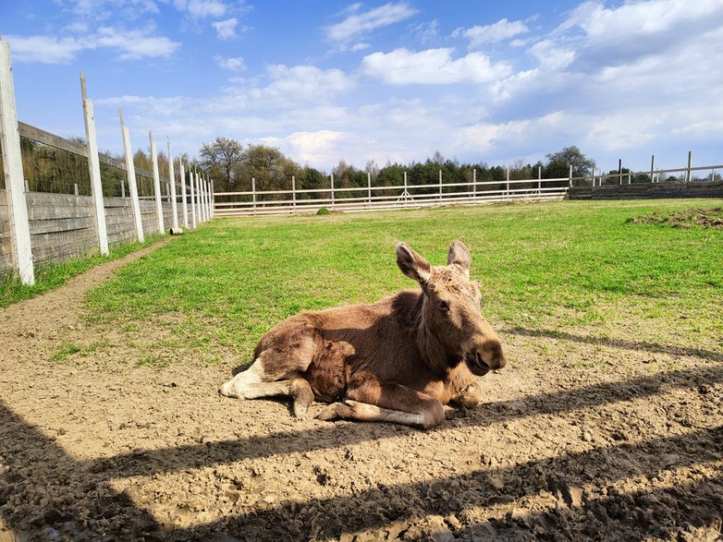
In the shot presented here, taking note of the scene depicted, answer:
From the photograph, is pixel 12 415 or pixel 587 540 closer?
pixel 587 540

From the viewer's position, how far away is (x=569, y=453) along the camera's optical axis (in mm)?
3271

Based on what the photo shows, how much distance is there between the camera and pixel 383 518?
2645 mm

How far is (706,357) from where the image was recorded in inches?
193

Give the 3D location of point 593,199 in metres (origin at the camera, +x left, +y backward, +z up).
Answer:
(-20.83, -41.72, 6.40)

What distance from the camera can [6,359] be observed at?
5.37 m

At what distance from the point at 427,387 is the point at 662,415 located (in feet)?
6.20

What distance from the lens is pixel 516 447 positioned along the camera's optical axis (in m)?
3.38

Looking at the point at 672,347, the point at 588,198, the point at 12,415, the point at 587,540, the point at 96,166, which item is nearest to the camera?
the point at 587,540

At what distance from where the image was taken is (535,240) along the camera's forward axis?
14.8 meters

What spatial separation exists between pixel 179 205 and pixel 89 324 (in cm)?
2583

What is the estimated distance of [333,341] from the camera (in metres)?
4.53

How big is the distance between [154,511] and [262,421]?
1.26 m

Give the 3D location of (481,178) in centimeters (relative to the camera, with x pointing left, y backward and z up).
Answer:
(-1558, -6034, 1203)

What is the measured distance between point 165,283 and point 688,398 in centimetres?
897

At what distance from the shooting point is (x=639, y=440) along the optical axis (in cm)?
340

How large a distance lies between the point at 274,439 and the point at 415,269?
1.78m

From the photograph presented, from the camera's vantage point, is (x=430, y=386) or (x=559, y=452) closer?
(x=559, y=452)

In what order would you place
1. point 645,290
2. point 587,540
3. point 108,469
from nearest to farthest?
point 587,540 < point 108,469 < point 645,290

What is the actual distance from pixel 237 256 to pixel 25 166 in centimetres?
574

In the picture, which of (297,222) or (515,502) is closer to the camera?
(515,502)

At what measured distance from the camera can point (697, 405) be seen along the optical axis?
12.7 ft

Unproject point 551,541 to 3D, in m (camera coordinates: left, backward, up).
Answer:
(-1.01, -2.46, -1.43)
